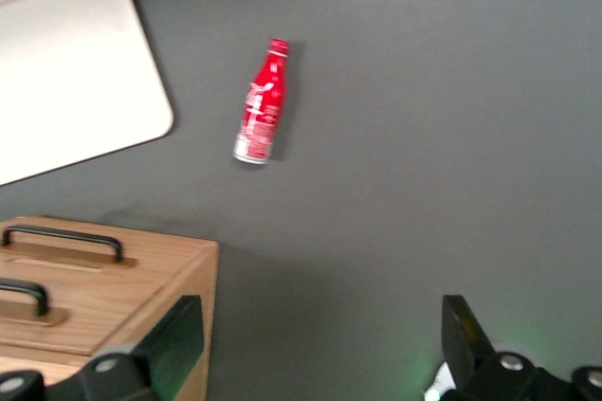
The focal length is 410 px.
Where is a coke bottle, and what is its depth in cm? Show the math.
Position in the image: (265, 99)
Endpoints: (249, 162), (280, 39)
Size in the image = √((280 − 249)² + (162 − 39)²) = 127 px
True size ≈ 19.0 cm
Depth = focal length × true size / size in the image = 410 × 19.0 / 127 = 61.3 cm
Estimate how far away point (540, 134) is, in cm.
64.3
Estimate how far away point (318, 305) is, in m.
0.695
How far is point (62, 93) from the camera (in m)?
0.648
